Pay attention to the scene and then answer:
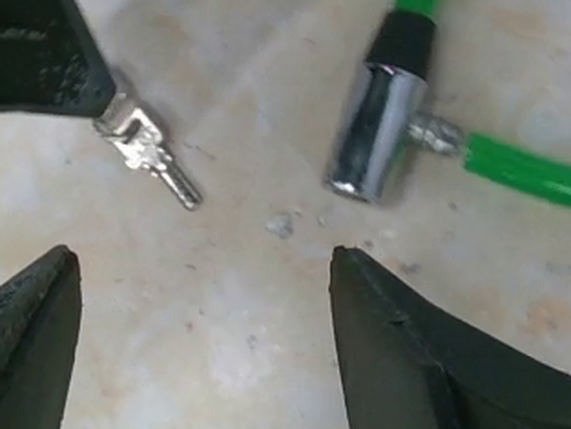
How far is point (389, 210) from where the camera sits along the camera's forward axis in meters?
0.228

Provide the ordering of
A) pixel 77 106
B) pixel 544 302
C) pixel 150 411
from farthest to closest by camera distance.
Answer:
1. pixel 150 411
2. pixel 544 302
3. pixel 77 106

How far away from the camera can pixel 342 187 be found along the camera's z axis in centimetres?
21.0

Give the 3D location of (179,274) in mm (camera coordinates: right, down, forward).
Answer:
(-36, 20, 245)

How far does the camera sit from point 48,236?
25.9cm

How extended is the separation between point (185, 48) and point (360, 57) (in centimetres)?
6.3

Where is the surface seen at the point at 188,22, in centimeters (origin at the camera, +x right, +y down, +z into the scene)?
(-3.5, -6.8, 25.0)

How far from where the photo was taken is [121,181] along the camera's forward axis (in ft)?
0.828

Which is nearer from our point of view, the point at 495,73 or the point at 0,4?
the point at 0,4

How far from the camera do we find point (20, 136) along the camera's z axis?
264mm

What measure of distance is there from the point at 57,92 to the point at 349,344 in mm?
105

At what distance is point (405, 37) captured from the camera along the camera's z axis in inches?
8.35

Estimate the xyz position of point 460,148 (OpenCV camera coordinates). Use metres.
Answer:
(0.051, -0.019, 0.212)

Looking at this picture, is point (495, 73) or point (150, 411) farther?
point (150, 411)

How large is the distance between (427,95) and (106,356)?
0.140 meters

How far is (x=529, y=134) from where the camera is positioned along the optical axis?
219 mm

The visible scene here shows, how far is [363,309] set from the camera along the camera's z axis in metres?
0.120

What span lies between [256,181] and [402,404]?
5.82 inches

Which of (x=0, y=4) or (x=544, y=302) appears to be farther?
(x=544, y=302)

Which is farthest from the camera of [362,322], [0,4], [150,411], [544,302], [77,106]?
[150,411]

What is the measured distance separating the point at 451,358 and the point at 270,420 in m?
0.152

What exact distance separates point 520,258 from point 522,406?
0.153 metres

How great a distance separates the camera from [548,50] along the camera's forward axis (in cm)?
22.0
